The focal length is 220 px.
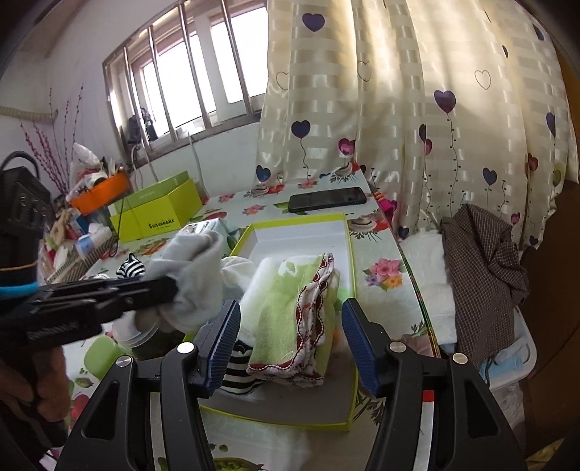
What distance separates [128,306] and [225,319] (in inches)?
2.90

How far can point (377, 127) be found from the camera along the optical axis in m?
0.455

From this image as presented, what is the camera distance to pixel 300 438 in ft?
0.389

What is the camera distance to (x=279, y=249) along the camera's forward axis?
1.117 ft

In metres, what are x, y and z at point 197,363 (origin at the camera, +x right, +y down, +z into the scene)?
(-0.035, 0.044, 0.070)

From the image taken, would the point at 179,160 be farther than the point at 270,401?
Yes

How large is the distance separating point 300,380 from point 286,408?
0.047 m

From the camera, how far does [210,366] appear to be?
6.9cm

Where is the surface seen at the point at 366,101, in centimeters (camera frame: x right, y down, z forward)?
(17.3, -32.6, 40.2)

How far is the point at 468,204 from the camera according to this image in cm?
40.4

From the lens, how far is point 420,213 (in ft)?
1.821

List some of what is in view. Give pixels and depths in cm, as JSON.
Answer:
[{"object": "box", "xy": [300, 235], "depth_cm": 35.4}, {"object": "white cloth", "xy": [236, 268], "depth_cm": 21.5}]

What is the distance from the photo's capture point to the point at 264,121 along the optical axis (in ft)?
1.668

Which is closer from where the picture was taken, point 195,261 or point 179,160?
point 195,261

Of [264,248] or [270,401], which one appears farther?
[264,248]

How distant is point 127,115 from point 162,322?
95.8cm

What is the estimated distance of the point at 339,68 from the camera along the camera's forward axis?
1.185 feet

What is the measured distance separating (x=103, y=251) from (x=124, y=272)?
0.373 m
